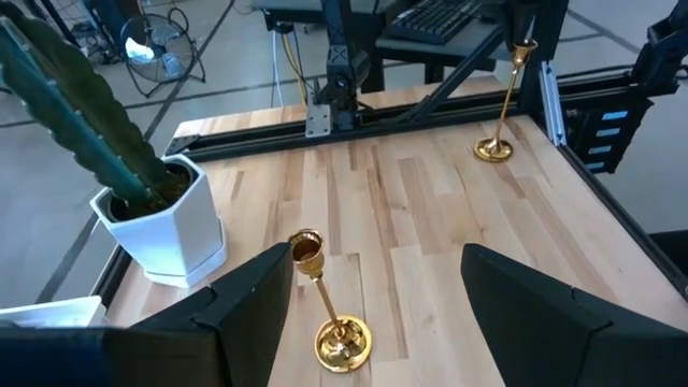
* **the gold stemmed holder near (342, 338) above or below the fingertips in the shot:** below
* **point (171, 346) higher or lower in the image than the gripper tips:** lower
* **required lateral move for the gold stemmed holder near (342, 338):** left
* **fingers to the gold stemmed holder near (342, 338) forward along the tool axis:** 22.7 cm
